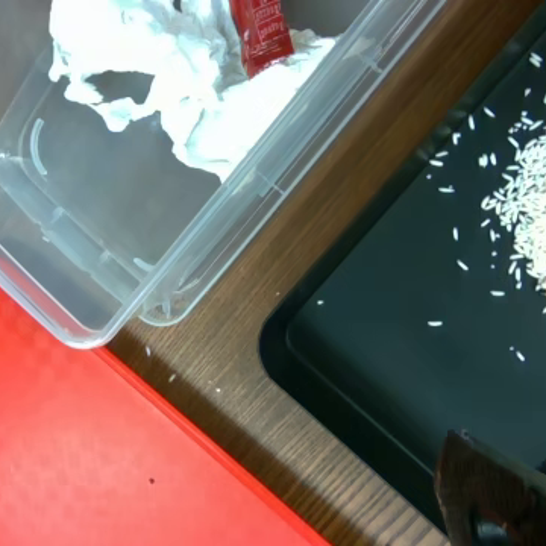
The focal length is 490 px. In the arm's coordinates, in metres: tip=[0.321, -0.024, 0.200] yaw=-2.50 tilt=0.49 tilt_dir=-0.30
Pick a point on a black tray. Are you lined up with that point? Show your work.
Black tray: pixel (398, 379)
Going straight down, the gripper lands at: (306, 318)
Error right in the picture ~ 0.051 m
Error up in the picture ~ -0.033 m
Picture right, in the arm's axes = (cos(yaw), sin(yaw)) = (cos(-2.50), sin(-2.50)) = (-0.801, -0.598)
Picture up, in the arm's axes = (-sin(yaw), cos(yaw)) = (0.598, -0.801)
Move = error right * picture right + error up * picture up = 0.051 * (-0.801, -0.598) + (-0.033) * (0.598, -0.801) = (-0.061, -0.004) m
Target = tip + move = (0.321, -0.024) + (-0.061, -0.004) = (0.260, -0.028) m
Length of the move = sqrt((-0.061)**2 + (-0.004)**2) = 0.061 m
Lined up (within 0.02 m)? 0.061 >= 0.02, so no
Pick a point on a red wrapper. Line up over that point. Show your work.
Red wrapper: pixel (270, 46)
Going straight down, the gripper lands at: (306, 318)
Error right in the picture ~ -0.016 m
Error up in the picture ~ 0.146 m
Picture right, in the arm's axes = (cos(yaw), sin(yaw)) = (cos(-2.50), sin(-2.50)) = (-0.801, -0.598)
Picture up, in the arm's axes = (-sin(yaw), cos(yaw)) = (0.598, -0.801)
Move = error right * picture right + error up * picture up = -0.016 * (-0.801, -0.598) + 0.146 * (0.598, -0.801) = (0.100, -0.107) m
Target = tip + move = (0.321, -0.024) + (0.100, -0.107) = (0.421, -0.131) m
Length of the move = sqrt(0.100**2 + (-0.107)**2) = 0.146 m
Already lined up (within 0.02 m)? 0.146 >= 0.02, so no
